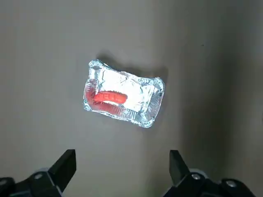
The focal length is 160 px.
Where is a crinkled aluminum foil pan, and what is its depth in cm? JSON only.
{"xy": [139, 89], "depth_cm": 47.1}
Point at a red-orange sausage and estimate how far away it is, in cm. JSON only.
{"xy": [108, 98], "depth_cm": 49.5}
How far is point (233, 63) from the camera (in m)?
0.47
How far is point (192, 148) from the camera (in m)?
0.54
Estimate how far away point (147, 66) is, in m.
0.48
